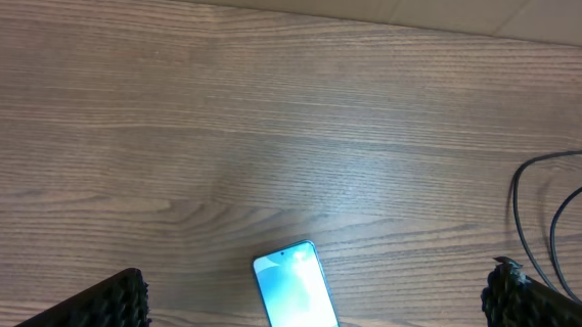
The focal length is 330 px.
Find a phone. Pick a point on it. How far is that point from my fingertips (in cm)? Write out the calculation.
Where the fingertips would meet: at (303, 287), depth ≈ 9.5 cm
Phone: at (299, 302), depth ≈ 38.1 cm
Forward = object depth − fingertip depth = 38.1 − 9.5 = 28.6 cm
Right of the fingertips ≈ -0.8 cm
Down from the fingertips ≈ 12.0 cm
Total distance = √(forward² + right² + down²) = √(28.6² + (-0.8)² + 12.0²) = 31.0 cm
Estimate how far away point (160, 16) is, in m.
0.420
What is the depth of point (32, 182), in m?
0.381
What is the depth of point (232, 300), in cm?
38.2
